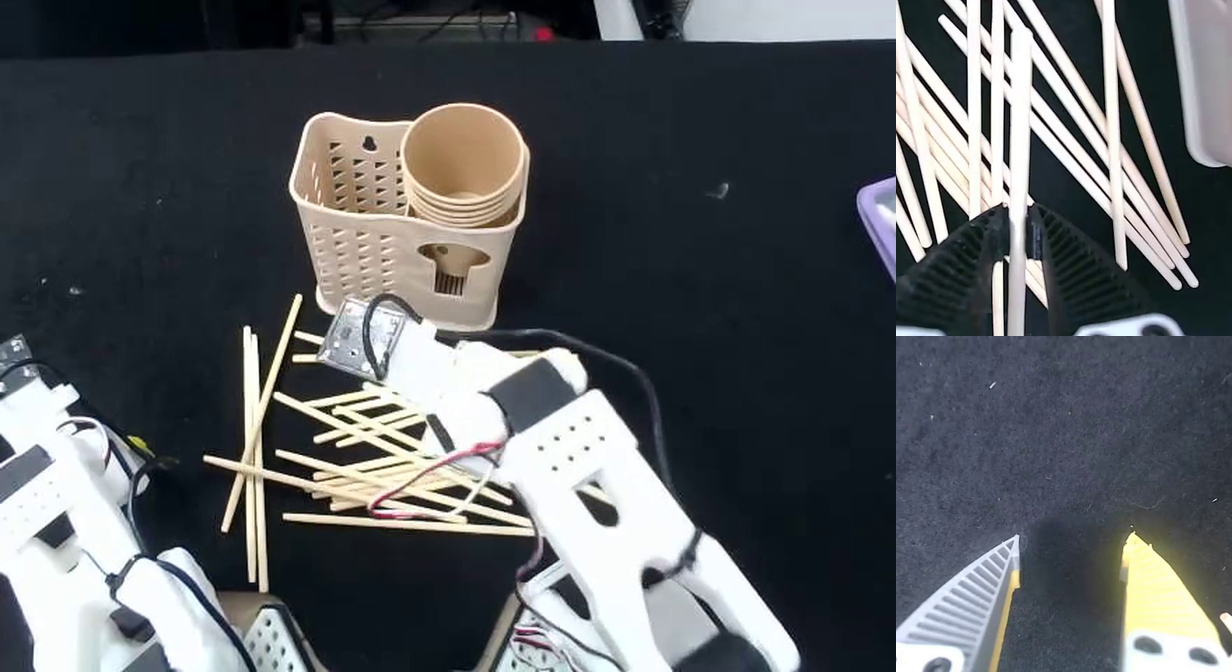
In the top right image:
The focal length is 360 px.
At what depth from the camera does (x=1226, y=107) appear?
0.532 feet

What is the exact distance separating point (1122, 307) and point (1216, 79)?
0.381ft

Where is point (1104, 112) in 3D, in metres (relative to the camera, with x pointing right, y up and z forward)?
(0.020, 0.028, 0.185)

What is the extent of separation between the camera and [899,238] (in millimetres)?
180

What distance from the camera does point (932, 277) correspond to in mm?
93

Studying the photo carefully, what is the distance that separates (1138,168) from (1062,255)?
10.4cm

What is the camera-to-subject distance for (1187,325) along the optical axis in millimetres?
230

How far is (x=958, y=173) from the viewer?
17.7 centimetres

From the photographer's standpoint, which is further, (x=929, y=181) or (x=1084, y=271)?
(x=929, y=181)

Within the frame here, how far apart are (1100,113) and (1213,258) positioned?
113 mm

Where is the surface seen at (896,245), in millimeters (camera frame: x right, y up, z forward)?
(-85, -39, 181)

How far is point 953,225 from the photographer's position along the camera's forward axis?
18.5cm

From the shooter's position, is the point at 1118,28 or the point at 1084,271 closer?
the point at 1084,271

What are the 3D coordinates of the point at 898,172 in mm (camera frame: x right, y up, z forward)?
(-79, -2, 170)

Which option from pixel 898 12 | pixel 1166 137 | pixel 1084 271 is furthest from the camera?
pixel 1166 137

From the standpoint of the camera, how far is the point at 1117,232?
0.200m

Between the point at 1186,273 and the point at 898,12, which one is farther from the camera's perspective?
the point at 1186,273

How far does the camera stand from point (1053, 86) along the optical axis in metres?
0.175

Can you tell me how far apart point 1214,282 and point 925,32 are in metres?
0.210

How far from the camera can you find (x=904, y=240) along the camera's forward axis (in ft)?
0.593

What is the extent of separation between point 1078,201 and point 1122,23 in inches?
3.59

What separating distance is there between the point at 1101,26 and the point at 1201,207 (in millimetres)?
113

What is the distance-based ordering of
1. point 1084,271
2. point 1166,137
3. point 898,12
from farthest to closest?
point 1166,137, point 898,12, point 1084,271
